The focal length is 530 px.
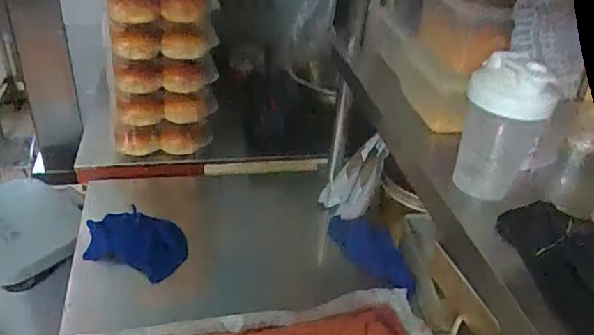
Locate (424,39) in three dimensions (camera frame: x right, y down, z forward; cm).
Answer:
(19.2, -19.4, 79.8)

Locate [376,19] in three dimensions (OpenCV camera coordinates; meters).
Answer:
(0.150, -0.280, 0.998)

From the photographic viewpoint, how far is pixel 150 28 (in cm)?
102.1

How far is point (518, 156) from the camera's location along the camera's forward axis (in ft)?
2.032

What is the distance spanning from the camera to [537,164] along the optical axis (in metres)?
0.689

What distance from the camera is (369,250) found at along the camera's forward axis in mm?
1111

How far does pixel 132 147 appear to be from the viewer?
3.695ft

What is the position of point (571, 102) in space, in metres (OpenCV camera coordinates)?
(0.355, -0.084, 0.682)

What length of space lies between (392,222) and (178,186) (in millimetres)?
463

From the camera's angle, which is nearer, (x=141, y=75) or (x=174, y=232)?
(x=174, y=232)

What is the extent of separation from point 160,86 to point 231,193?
284 millimetres

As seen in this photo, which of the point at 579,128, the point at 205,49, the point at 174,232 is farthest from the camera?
the point at 205,49

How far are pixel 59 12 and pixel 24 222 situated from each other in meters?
0.605

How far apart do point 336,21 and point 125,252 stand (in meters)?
0.950

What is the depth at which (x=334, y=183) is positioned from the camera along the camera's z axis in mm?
1096

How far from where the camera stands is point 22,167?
201.4 cm

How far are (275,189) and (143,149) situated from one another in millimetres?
310

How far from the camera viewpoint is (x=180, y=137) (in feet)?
3.717

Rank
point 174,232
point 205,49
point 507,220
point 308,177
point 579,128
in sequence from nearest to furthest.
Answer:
point 507,220, point 579,128, point 174,232, point 205,49, point 308,177

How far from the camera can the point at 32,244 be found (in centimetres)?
142.9

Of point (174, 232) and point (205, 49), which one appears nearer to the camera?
point (174, 232)

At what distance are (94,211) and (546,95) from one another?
0.971 m

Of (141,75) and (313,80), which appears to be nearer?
(141,75)
